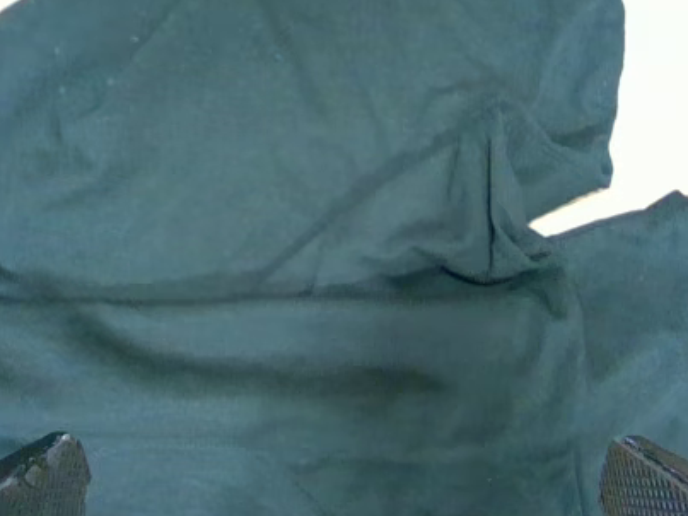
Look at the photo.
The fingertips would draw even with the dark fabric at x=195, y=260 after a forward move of 21.6 centimetres.
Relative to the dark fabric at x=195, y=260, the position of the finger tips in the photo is lower.
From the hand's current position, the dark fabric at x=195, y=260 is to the left.
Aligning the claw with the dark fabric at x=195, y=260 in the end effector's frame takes 8.6 centimetres to the left and 6.0 centimetres down.
